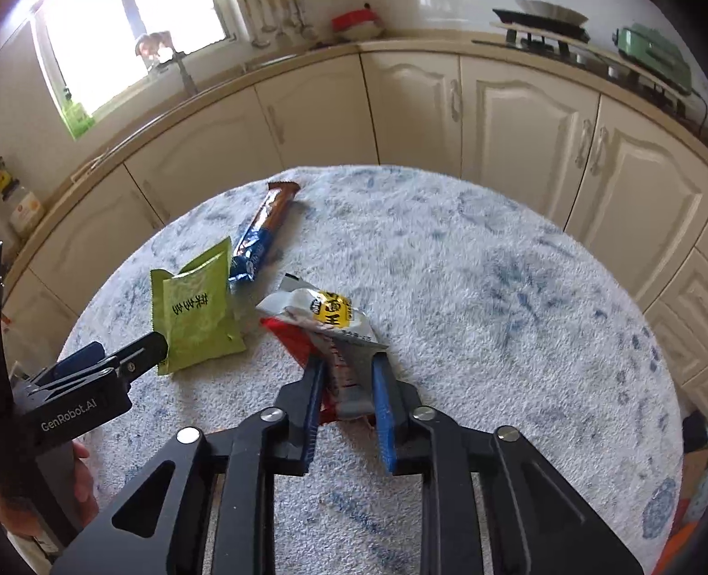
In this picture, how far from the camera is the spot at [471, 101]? 61.4 cm
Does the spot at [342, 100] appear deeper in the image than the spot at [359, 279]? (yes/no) yes
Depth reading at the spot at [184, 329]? 14.2 cm
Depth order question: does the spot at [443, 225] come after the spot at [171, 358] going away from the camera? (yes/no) yes
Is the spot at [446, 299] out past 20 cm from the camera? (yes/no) no
